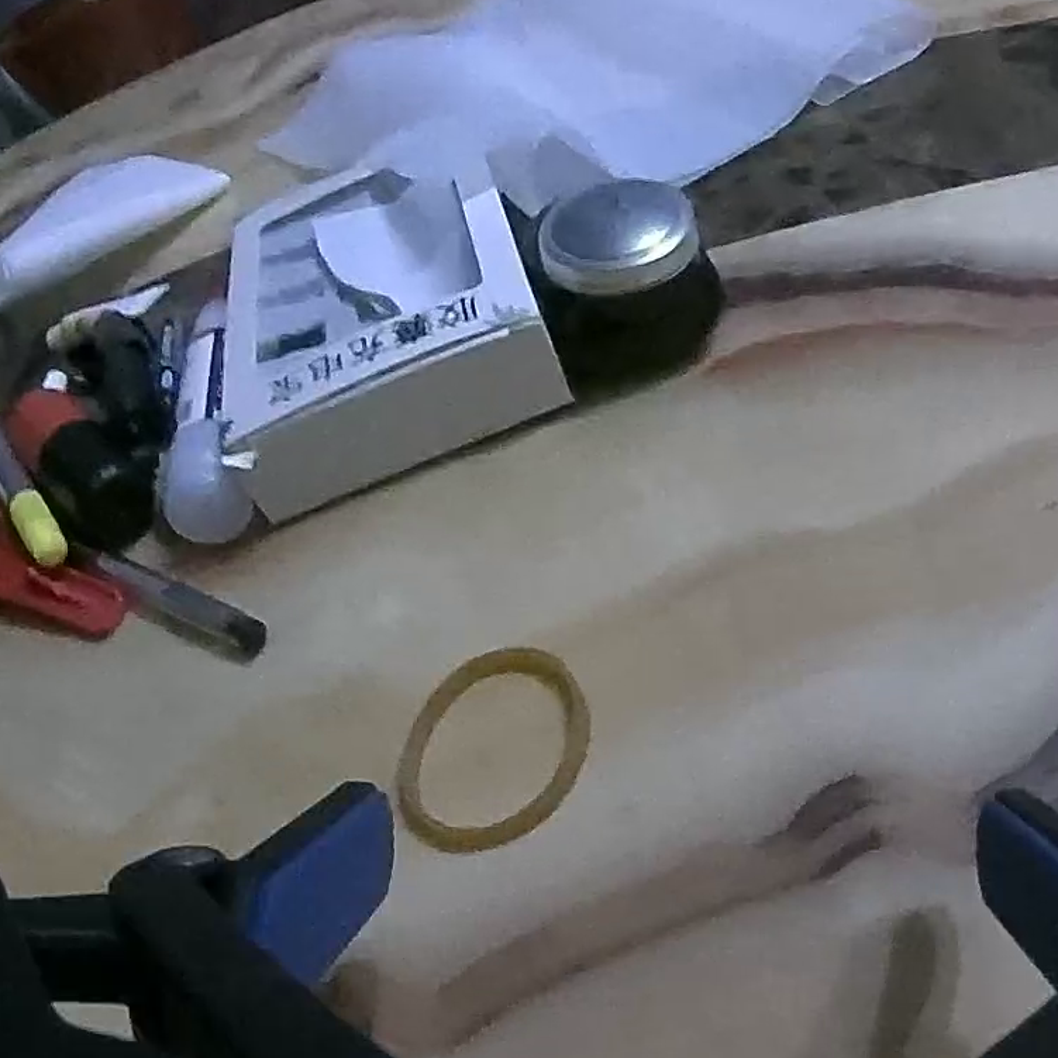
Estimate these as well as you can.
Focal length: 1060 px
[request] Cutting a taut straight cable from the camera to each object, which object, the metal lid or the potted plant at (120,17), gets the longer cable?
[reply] The potted plant
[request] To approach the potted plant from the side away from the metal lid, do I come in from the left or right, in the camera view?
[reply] Left
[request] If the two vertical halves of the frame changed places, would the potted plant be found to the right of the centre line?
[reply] Yes
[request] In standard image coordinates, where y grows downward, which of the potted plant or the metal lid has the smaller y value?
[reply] The potted plant
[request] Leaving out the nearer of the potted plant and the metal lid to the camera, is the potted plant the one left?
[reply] Yes
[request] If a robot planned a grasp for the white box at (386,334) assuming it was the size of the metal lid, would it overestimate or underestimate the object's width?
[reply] Underestimate
